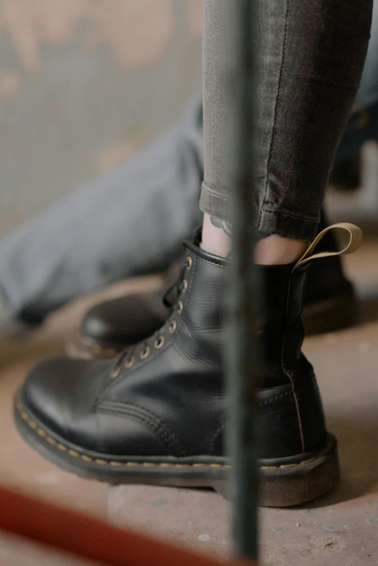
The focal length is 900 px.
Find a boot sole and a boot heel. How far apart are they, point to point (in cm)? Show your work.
Boot sole: pixel (188, 470), depth: about 79.1 cm
Boot heel: pixel (295, 479), depth: about 75.6 cm
Gap across the image: about 9.0 cm
Depth gap = 79.1 - 75.6 = 3.5 cm
Total distance = sqrt(gap across the image^2 + depth gap^2) = sqrt(9.0^2 + 3.5^2) = 9.7 cm
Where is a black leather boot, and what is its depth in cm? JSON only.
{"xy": [187, 399], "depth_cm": 78.6}
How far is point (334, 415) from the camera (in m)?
0.890
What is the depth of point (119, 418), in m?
0.818
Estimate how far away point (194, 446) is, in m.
0.788
